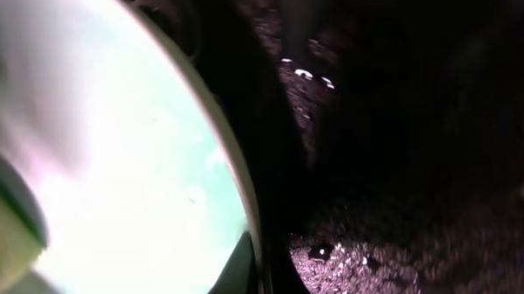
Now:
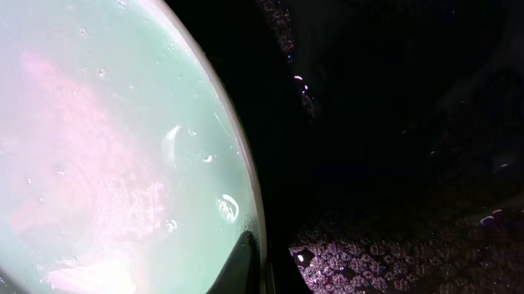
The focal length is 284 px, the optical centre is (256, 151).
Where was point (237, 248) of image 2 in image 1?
on the gripper
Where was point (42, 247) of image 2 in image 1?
[50, 241]
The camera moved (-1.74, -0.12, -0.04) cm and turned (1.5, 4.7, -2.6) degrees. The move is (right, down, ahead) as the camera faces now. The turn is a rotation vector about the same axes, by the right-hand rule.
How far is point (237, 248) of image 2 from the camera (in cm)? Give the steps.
Same point in image 1: it moves with the camera, so can't triangulate
Depth by eye ≈ 8.1 cm
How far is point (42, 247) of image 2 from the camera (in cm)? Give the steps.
Same point in image 1: (50, 241)
Lens distortion: small
With the camera's turn undone = (50, 241) rotated by (-1.5, -4.7, 2.6) degrees = (6, 245)
Parallax in x = 6 - 42 = -36 px
Pixels from centre = 6 - 256 = -250 px
Depth = (focal length × move right - pixels from centre × move ahead) / parallax = (284 × (-1.74) - (-250) × (-0.04)) / (-36) = (-494.16 - 10) / (-36) = -504.16 / (-36) = 14.0 cm
